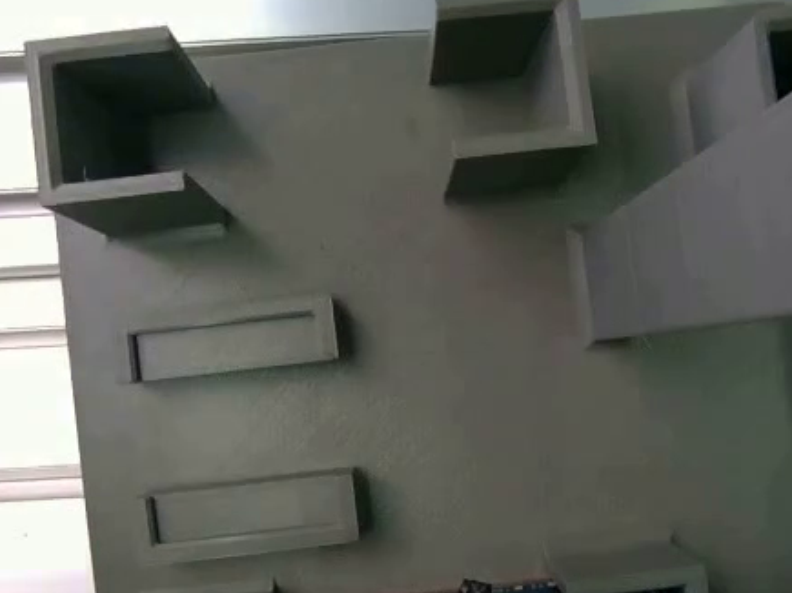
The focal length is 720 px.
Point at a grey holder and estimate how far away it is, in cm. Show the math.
Pixel: (104, 86)
Edges: (114, 34), (136, 235)
Size in the image = sqrt((136 - 114)**2 + (235 - 34)**2) = 202 px
Actual size ~ 5.0 cm
Depth = focal length * actual size / size in the image = 720 * 5.0 / 202 = 17.8 cm
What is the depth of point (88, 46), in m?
0.16
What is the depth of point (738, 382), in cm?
20.2
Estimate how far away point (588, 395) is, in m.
0.20
